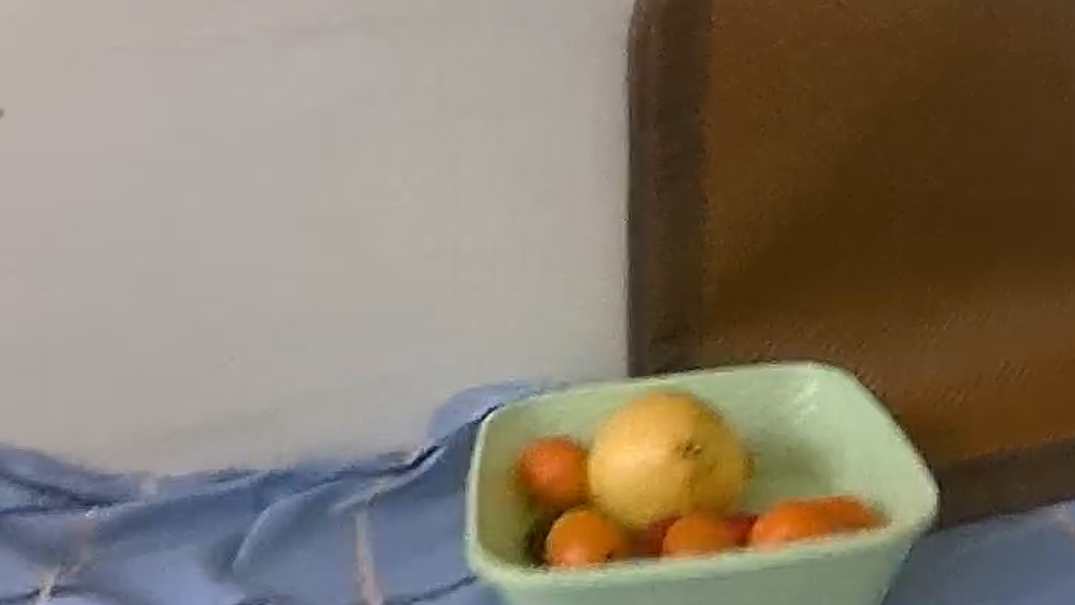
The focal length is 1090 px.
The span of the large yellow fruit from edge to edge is 0.065 metres.
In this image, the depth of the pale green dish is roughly 0.500 metres.
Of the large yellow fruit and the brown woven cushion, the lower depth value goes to the large yellow fruit.
